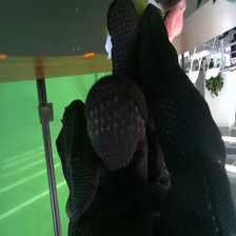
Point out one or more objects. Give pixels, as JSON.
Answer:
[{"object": "pink flower", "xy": [175, 21]}]

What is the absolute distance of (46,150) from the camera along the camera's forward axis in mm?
345

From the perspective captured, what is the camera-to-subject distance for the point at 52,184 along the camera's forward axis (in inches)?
13.86
